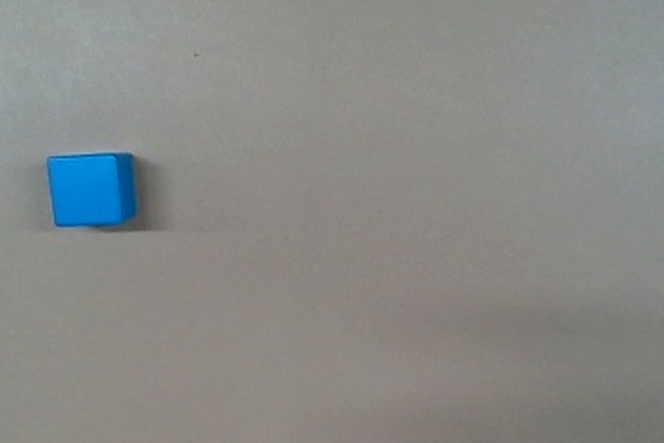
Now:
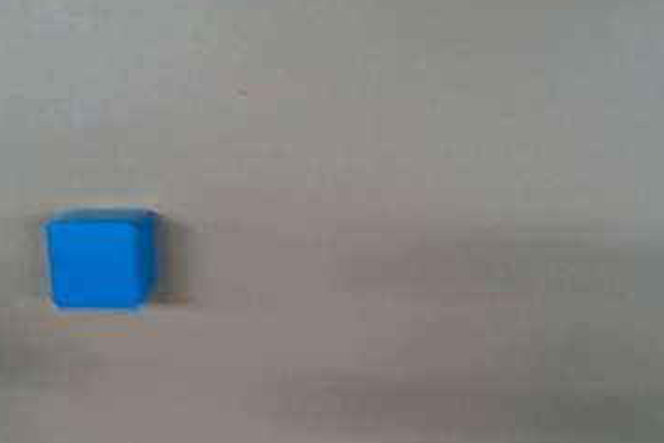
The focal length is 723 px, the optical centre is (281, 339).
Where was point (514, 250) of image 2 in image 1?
[417, 166]
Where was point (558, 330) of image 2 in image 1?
[460, 230]
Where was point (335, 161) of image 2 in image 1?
[270, 103]
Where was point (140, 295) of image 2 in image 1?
[122, 211]
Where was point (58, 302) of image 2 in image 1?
[57, 221]
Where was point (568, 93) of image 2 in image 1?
[446, 38]
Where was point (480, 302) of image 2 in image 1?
[395, 211]
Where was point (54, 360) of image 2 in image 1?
[56, 282]
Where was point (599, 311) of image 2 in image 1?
[491, 212]
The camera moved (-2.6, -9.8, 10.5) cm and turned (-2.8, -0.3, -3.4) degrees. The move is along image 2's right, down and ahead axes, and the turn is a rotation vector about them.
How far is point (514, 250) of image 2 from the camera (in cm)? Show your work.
Same point in image 1: (417, 166)
Lens distortion: small
Without the rotation = (417, 166) rotated by (2.8, 0.3, 3.4) degrees = (434, 137)
Parallax in y = 137 - 250 = -113 px
Pixels from centre = 137 - 339 = -202 px
Depth = (focal length * move down - pixels from centre * move ahead) / parallax = (723 * (-9.8) - (-202) * 10.5) / (-113) = (-7085.4 - (-2121)) / (-113) = -4964.4 / (-113) = 43.9 cm
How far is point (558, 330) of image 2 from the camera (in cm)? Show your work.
Same point in image 1: (460, 230)
Lens distortion: small
Without the rotation = (460, 230) rotated by (2.8, 0.3, 3.4) degrees = (473, 204)
Parallax in y = 204 - 330 = -126 px
Pixels from centre = 204 - 339 = -135 px
Depth = (focal length * move down - pixels from centre * move ahead) / parallax = (723 * (-9.8) - (-135) * 10.5) / (-126) = (-7085.4 - (-1417.5)) / (-126) = -5667.9 / (-126) = 45.0 cm
